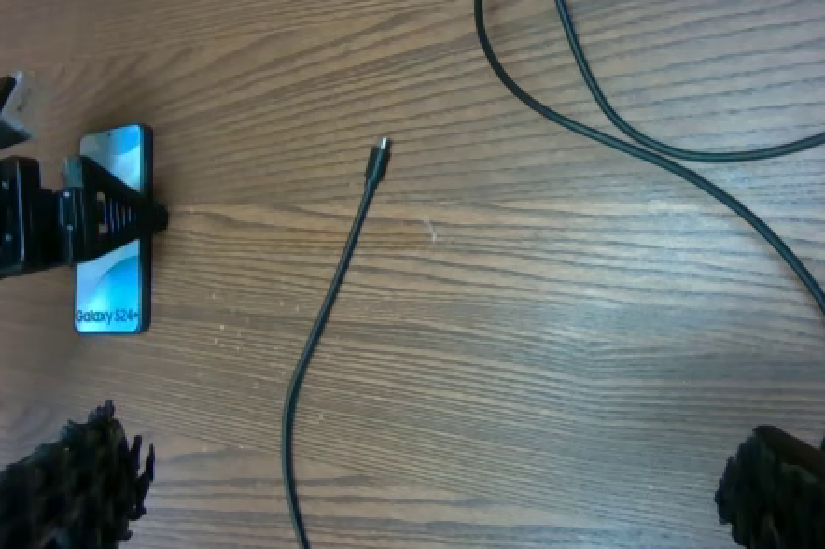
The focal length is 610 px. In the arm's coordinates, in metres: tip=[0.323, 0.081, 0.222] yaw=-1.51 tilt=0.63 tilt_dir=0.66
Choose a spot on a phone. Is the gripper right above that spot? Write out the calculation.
Phone: at (114, 275)
Where the gripper would land: (625, 336)
Gap right in the picture ≈ -0.364 m
Gap up in the picture ≈ 0.029 m
Picture right, in the arm's axes = (cos(yaw), sin(yaw)) = (cos(-1.51), sin(-1.51)) = (0.061, -0.998)
Picture up, in the arm's axes = (-sin(yaw), cos(yaw)) = (0.998, 0.061)
Move = gap right × picture right + gap up × picture up = -0.364 × (0.061, -0.998) + 0.029 × (0.998, 0.061) = (0.007, 0.365) m
New position = tip + move = (0.323, 0.081) + (0.007, 0.365) = (0.330, 0.446) m
Length of the move = √(0.007² + 0.365²) = 0.365 m
Lined up (within 0.02 m)? 0.365 ≥ 0.02, so no
